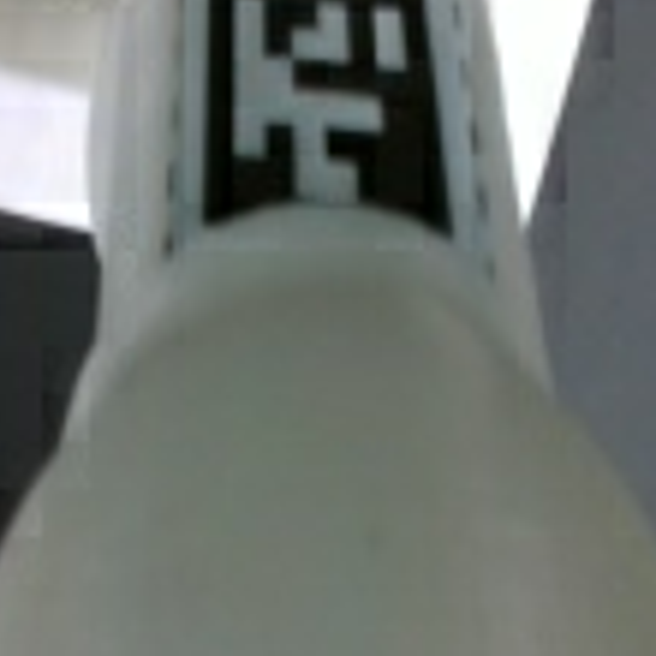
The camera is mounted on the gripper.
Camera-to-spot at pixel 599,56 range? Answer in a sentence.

I'd estimate 250 millimetres.

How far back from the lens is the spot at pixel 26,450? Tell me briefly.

Maybe 271 millimetres.

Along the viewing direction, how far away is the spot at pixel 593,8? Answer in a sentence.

The camera is 245 millimetres from the spot at pixel 593,8.

